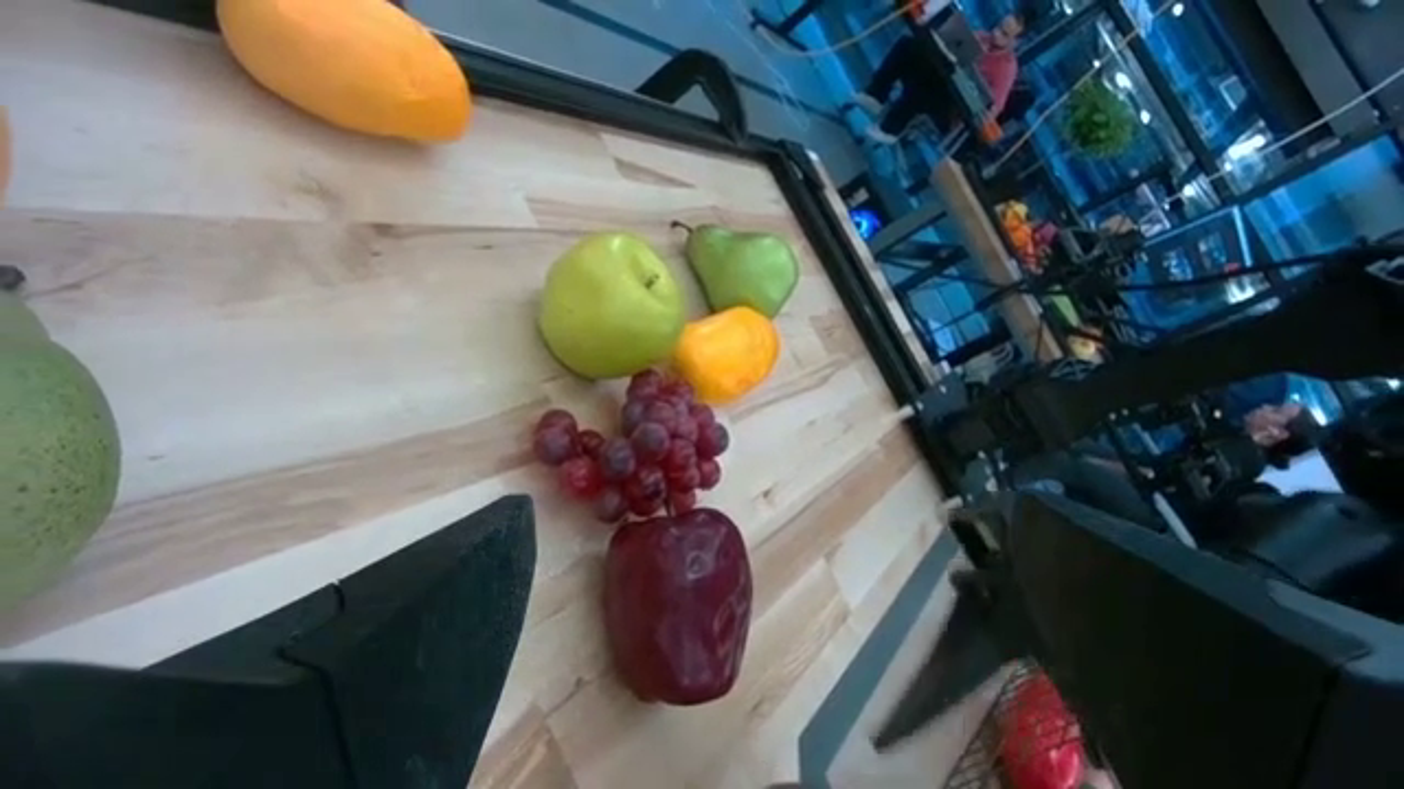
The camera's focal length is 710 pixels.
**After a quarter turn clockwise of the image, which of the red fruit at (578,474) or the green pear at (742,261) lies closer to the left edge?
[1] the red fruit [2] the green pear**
1

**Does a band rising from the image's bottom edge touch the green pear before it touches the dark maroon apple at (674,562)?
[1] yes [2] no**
2

